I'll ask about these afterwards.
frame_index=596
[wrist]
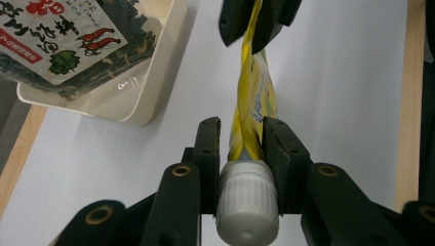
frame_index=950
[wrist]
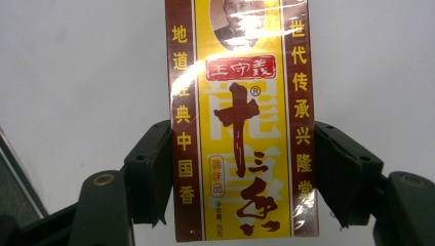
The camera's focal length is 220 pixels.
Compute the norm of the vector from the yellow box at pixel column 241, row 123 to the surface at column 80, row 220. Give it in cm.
5.5
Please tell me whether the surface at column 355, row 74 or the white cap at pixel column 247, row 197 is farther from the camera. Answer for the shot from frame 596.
surface at column 355, row 74
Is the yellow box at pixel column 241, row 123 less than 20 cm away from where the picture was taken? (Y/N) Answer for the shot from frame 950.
Y.
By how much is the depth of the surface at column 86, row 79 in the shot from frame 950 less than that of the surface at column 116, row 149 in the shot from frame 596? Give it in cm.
16.0
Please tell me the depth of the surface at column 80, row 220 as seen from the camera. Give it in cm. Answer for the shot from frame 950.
4.8
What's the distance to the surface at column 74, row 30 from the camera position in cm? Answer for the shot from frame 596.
22.6
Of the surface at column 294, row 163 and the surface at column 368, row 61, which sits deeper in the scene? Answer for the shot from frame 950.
surface at column 368, row 61
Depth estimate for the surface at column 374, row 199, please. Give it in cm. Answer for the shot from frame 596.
22.6
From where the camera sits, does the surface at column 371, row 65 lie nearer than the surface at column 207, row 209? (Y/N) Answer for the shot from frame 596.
N.
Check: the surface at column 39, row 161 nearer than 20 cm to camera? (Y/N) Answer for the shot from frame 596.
N.
